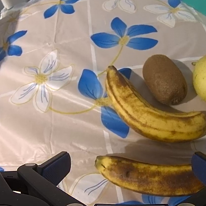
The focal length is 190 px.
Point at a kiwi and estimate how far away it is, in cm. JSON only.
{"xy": [164, 82], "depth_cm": 21.4}
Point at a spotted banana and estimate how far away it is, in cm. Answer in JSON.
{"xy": [150, 176], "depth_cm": 17.4}
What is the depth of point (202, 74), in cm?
21.1
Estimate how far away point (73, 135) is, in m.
0.22
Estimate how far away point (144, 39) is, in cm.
29.3
